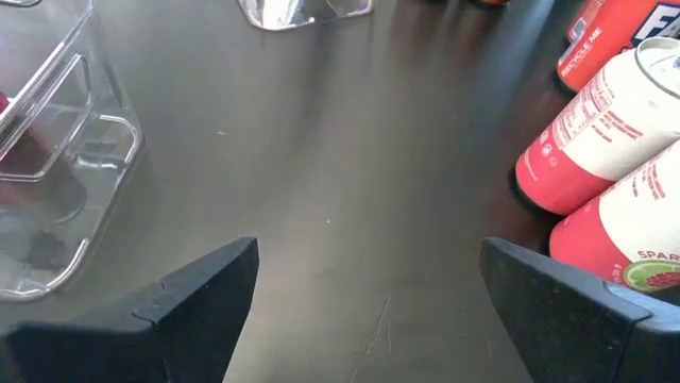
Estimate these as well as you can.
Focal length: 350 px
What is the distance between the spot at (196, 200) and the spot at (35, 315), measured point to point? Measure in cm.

About 11.0 centimeters

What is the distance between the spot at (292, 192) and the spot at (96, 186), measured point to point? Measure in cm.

About 13.6 centimeters

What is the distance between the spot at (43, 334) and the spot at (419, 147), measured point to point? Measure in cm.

About 27.9 centimeters

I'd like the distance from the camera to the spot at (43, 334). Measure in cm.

About 4.0 centimeters

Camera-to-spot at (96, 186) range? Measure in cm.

About 23.8 centimeters

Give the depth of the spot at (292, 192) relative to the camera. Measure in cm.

About 25.9 centimeters

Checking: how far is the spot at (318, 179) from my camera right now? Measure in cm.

About 26.7 centimeters

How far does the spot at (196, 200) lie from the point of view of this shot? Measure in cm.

About 24.6 centimeters

